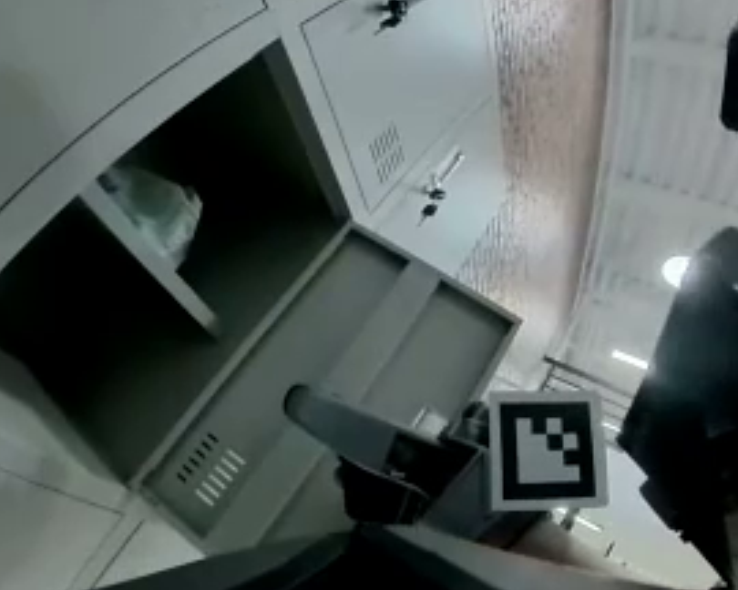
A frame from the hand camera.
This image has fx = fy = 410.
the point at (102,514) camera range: 354mm
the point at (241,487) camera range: 396mm
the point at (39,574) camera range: 298mm
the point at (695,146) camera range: 3329mm
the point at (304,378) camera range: 457mm
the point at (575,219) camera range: 3800mm
